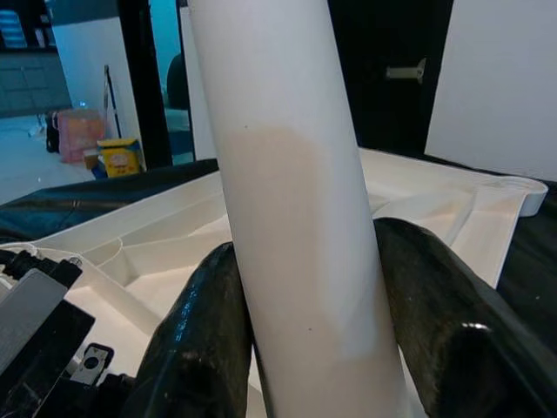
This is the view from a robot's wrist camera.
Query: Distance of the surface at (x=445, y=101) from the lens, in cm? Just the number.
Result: 61.4
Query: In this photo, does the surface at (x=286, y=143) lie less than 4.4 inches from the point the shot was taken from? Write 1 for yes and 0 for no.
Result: 1
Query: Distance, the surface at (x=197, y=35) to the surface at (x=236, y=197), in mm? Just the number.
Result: 38
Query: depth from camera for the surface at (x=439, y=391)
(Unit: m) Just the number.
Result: 0.061
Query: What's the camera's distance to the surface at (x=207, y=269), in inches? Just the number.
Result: 3.1
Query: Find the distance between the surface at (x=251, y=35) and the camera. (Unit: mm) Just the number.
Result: 73
